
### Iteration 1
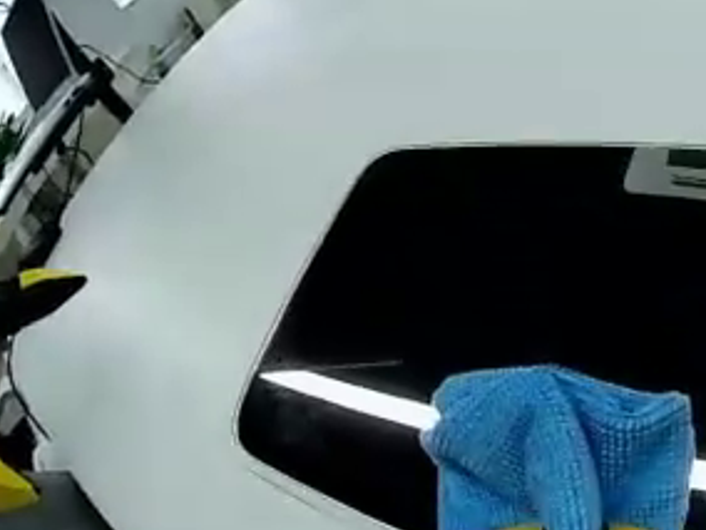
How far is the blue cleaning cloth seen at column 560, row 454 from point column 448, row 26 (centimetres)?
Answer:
31.7cm.
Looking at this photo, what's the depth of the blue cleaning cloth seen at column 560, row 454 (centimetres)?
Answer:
10.2cm.
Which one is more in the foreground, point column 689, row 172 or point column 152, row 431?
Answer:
Point column 689, row 172.
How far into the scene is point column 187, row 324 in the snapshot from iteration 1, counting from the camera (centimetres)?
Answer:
30.0cm.
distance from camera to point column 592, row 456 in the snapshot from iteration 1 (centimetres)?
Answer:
10.2cm.

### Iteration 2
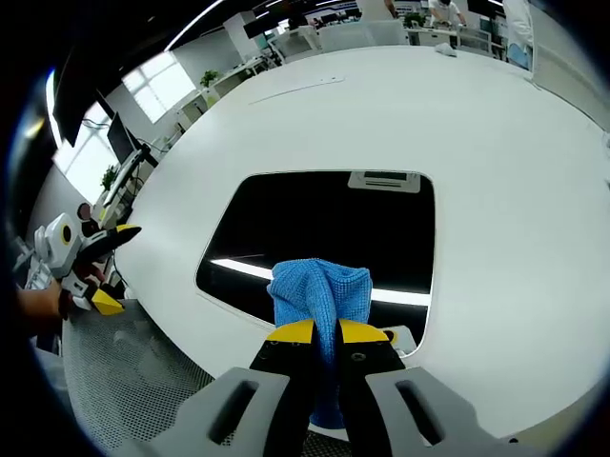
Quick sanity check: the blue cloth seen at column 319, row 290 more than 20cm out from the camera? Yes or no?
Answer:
No.
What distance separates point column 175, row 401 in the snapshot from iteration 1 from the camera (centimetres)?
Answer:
26.8cm.
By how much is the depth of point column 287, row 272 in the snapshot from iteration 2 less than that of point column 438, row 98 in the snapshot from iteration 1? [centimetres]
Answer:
15.5cm.
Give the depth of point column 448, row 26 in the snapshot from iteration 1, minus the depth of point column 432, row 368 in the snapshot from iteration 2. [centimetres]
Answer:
24.2cm.
